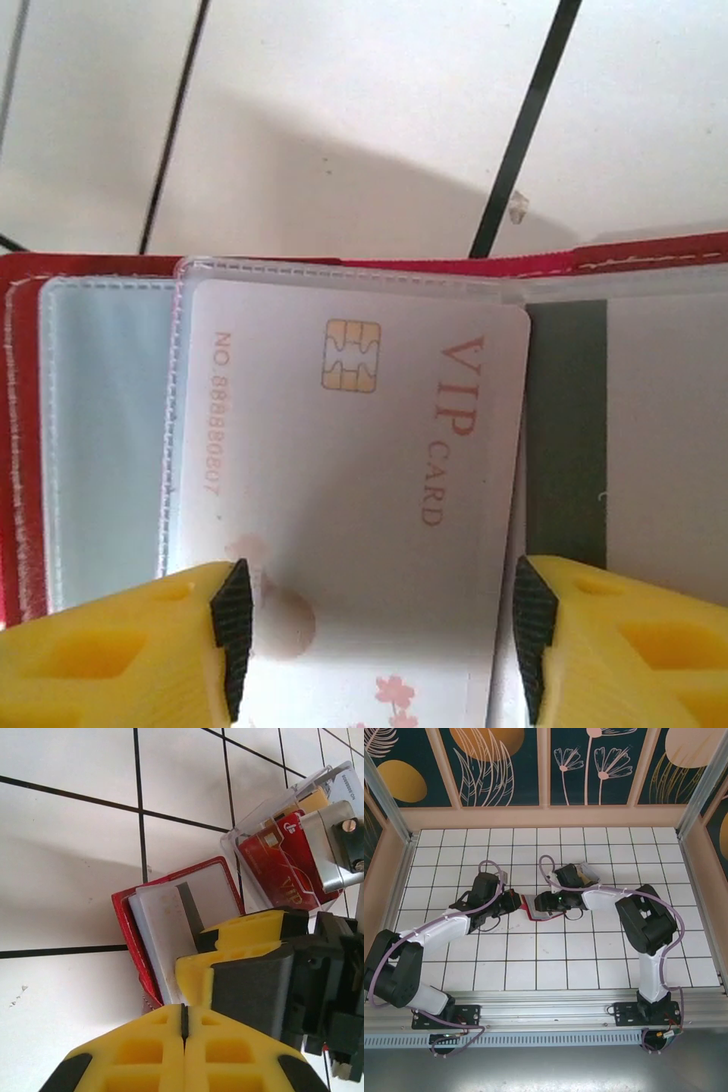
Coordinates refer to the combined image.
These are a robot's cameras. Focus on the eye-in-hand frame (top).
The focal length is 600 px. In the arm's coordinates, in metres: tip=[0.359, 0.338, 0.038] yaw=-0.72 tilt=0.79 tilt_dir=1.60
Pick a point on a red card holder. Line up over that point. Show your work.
Red card holder: at (82, 269)
Where the gripper would land: (388, 589)
Error right in the image ≈ -0.039 m
Error up in the image ≈ 0.052 m
Image right, in the arm's axes = (cos(yaw), sin(yaw)) = (cos(-0.72), sin(-0.72)) = (0.752, -0.659)
Image up, in the arm's axes = (-sin(yaw), cos(yaw)) = (0.659, 0.752)
Move = error right * image right + error up * image up = -0.039 * (0.752, -0.659) + 0.052 * (0.659, 0.752) = (0.005, 0.065) m
New position = tip + move = (0.359, 0.338) + (0.005, 0.065) = (0.364, 0.403) m
Length of the move = sqrt(0.005^2 + 0.065^2) = 0.065 m
Lined up before the move (within 0.02 m)? 0.065 >= 0.02, so no
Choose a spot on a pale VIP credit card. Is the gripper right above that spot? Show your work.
Pale VIP credit card: at (340, 501)
Where the gripper would land: (388, 589)
Error right in the image ≈ -0.005 m
Error up in the image ≈ 0.014 m
Image right, in the arm's axes = (cos(yaw), sin(yaw)) = (cos(-0.72), sin(-0.72)) = (0.752, -0.659)
Image up, in the arm's axes = (-sin(yaw), cos(yaw)) = (0.659, 0.752)
Move = error right * image right + error up * image up = -0.005 * (0.752, -0.659) + 0.014 * (0.659, 0.752) = (0.005, 0.014) m
New position = tip + move = (0.359, 0.338) + (0.005, 0.014) = (0.364, 0.352) m
Length of the move = sqrt(0.005^2 + 0.014^2) = 0.015 m
Lined up (within 0.02 m)? 0.015 < 0.02, so yes
